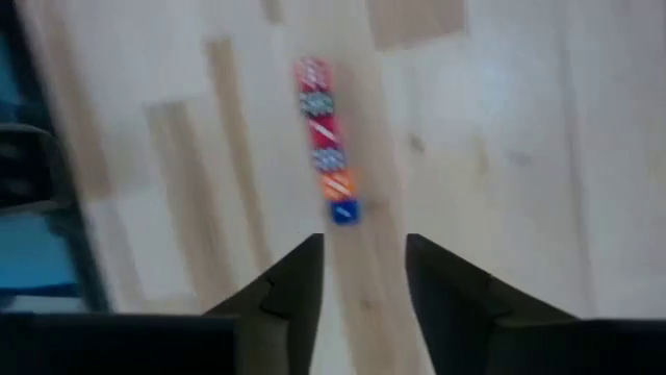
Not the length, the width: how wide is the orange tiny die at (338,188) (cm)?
1.5 cm.
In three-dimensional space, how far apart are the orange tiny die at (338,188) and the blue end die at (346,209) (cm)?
1.2 cm.
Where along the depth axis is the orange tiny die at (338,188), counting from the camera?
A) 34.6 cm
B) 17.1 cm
B) 17.1 cm
